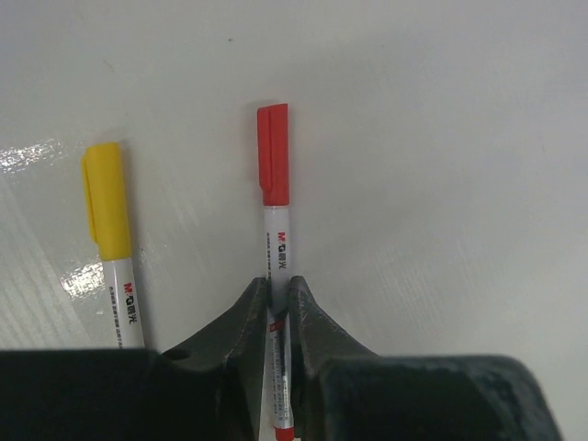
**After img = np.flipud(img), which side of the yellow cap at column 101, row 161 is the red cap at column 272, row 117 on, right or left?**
Right

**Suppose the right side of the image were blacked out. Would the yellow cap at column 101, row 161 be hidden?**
No

